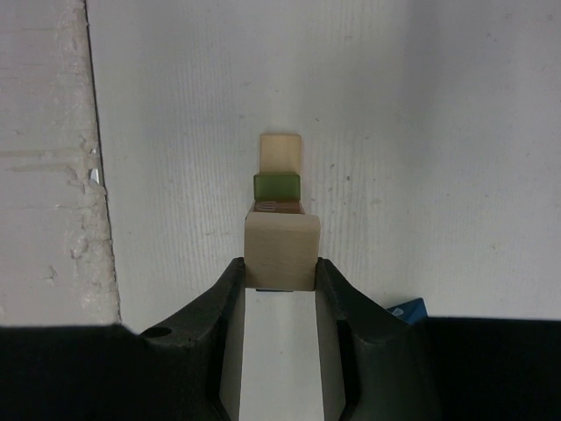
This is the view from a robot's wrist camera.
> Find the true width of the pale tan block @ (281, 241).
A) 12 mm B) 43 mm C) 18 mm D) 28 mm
D
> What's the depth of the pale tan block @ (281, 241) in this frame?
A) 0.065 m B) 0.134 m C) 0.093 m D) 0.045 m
B
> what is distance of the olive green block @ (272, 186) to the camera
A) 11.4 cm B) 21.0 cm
B
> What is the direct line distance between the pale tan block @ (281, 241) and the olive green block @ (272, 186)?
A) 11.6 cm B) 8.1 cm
B
